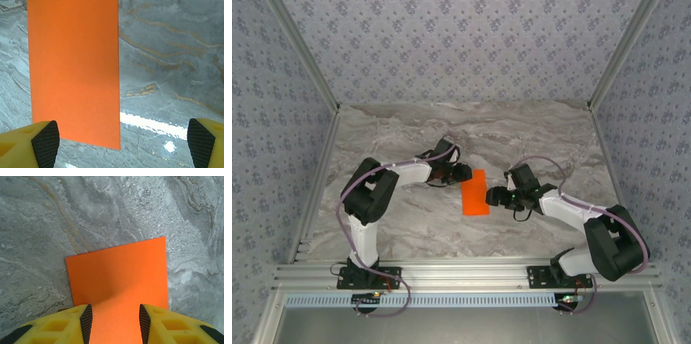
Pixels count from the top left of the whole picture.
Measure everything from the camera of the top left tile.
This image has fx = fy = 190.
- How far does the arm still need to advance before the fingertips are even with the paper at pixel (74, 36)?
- Something like 0.075 metres.
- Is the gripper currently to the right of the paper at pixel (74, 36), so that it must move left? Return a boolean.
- true
